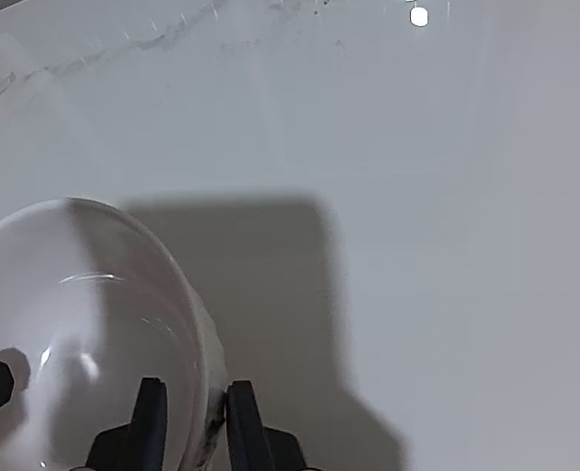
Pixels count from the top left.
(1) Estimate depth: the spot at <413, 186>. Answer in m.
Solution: I'd estimate 0.185 m.
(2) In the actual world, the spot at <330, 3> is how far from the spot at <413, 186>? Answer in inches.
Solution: They're about 5.2 in apart.
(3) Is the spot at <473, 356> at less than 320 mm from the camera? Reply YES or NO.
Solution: YES.
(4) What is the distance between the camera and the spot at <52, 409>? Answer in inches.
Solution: 5.9 in from the camera.
